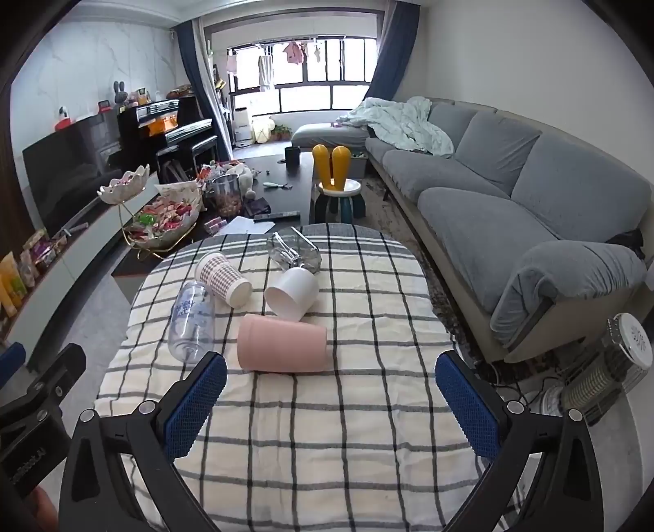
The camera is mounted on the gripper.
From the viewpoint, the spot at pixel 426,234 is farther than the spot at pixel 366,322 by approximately 28.9 in.
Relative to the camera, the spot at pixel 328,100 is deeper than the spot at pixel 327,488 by 139.9 in.
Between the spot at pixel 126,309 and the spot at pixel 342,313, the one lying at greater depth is the spot at pixel 126,309.
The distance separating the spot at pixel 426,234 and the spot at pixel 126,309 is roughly 63.8 in.
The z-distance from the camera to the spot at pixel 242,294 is 15.7 in.
